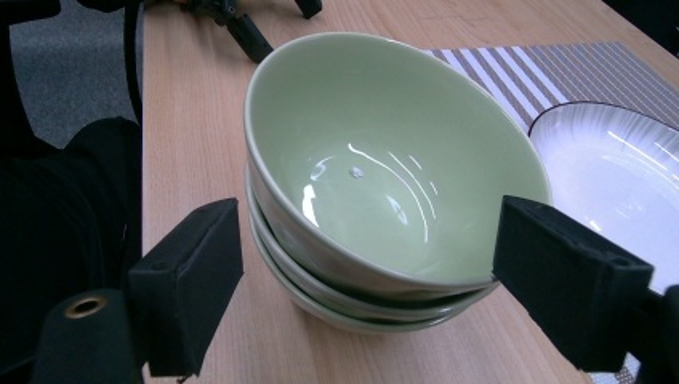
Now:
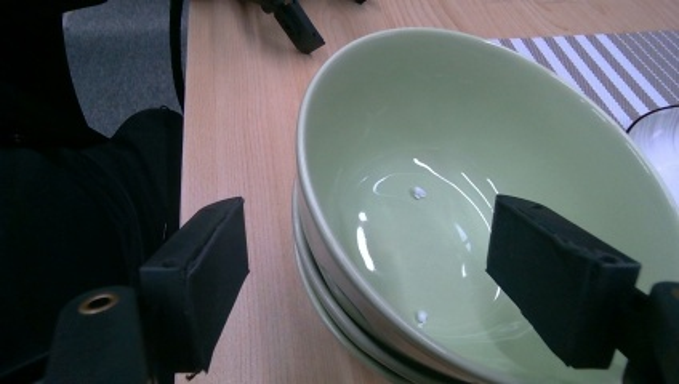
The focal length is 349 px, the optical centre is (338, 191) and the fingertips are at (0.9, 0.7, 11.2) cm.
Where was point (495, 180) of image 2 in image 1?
[420, 162]
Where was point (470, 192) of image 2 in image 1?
[400, 172]
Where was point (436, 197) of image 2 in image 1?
[372, 176]
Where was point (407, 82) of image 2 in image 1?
[343, 79]
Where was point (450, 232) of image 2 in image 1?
[385, 204]
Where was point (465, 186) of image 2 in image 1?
[396, 167]
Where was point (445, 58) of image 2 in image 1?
[373, 58]
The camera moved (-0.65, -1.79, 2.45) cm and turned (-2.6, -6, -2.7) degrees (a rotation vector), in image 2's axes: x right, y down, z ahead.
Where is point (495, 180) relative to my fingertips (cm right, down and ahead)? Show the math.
In image 1: (420, 162)
Lens distortion: small
With the camera's turn undone = (420, 162) rotated by (2.6, 6, 2.7) degrees = (462, 150)
Parallax in x = 462 - 495 = -33 px
Pixels from centre = 462 - 338 = 124 px
Depth = (focal length · move right - pixels from centre · move ahead) / parallax = (349 · (-0.65) - 124 · 2.45) / (-33) = (-226.85 - 303.8) / (-33) = -530.65 / (-33) = 16.1 cm
Right of the camera = (x - centre x) · depth / focal length = (495 - 338) · 16.1 / 349 = 7.2 cm
Down from the camera = (y - centre y) · depth / focal length = (180 - 191) · 16.1 / 349 = -0.5 cm
From the fingertips = (right, down, depth) - fingertips = (7.2, -0.5, 16.1) - (0.9, 0.7, 11.2) = (6.3, -1.2, 4.9) cm
Between the fingers? no
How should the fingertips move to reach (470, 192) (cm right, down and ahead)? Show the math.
In image 1: (400, 172)
Lens distortion: small
With the camera's turn undone = (400, 172) rotated by (2.6, 6, 2.7) degrees = (440, 159)
Parallax in y = 159 - 192 = -33 px
Pixels from centre = 159 - 191 = -32 px
Depth = (focal length · move down - pixels from centre · move ahead) / parallax = (349 · (-1.79) - (-32) · 2.45) / (-33) = (-624.71 - (-78.4)) / (-33) = -546.31 / (-33) = 16.6 cm
Right of the camera = (x - centre x) · depth / focal length = (470 - 338) · 16.6 / 349 = 6.3 cm
Down from the camera = (y - centre y) · depth / focal length = (192 - 191) · 16.6 / 349 = 0.0 cm
From the fingertips = (right, down, depth) - fingertips = (6.3, 0.0, 16.6) - (0.9, 0.7, 11.2) = (5.4, -0.7, 5.4) cm
Between the fingers? no
